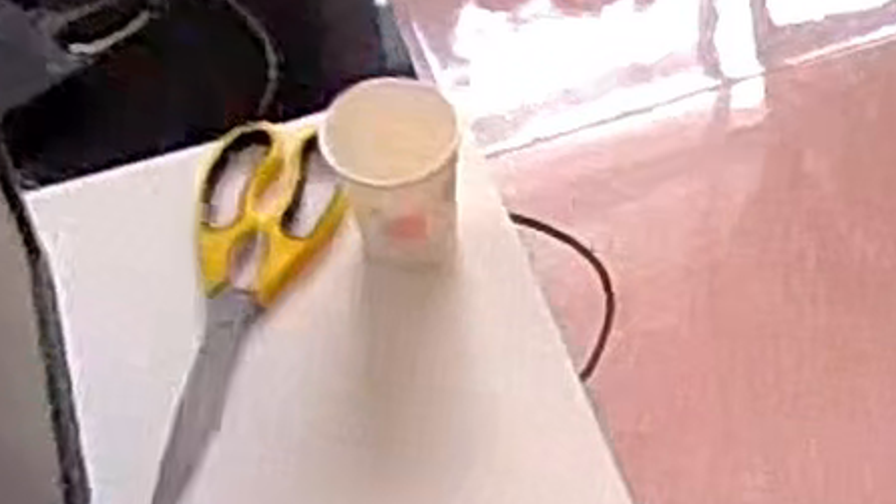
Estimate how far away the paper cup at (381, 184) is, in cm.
75.7
